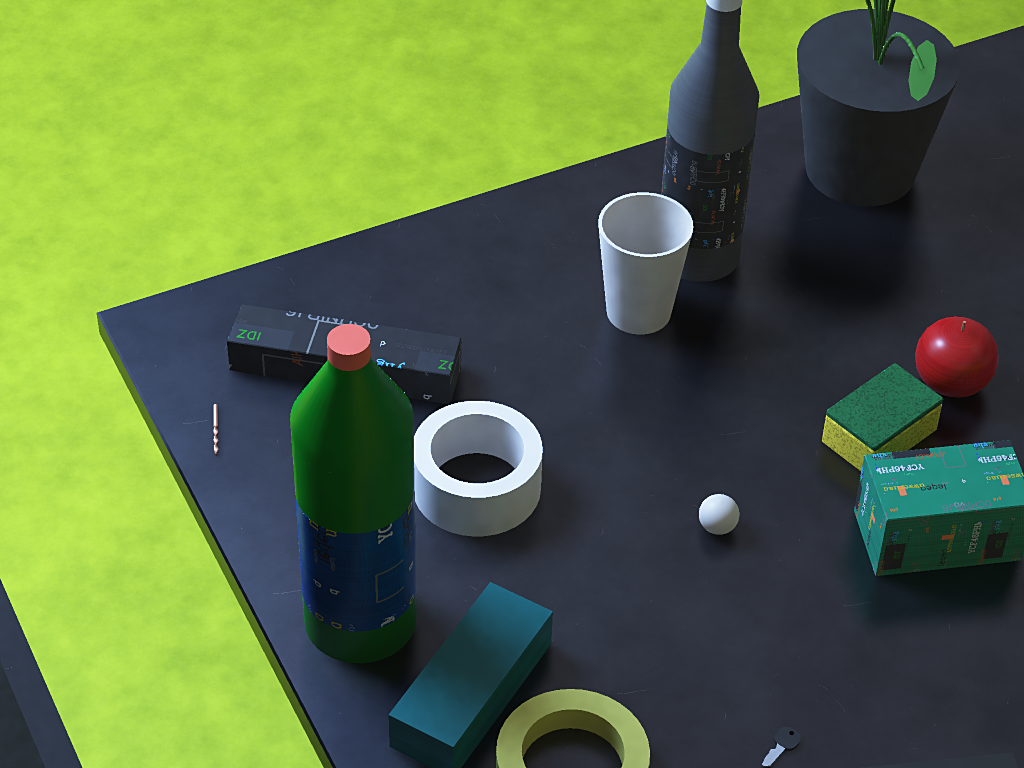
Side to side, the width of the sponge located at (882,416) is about 0.06 m.
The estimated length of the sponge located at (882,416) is 0.10 m.
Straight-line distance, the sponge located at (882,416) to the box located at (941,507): 0.13 m.
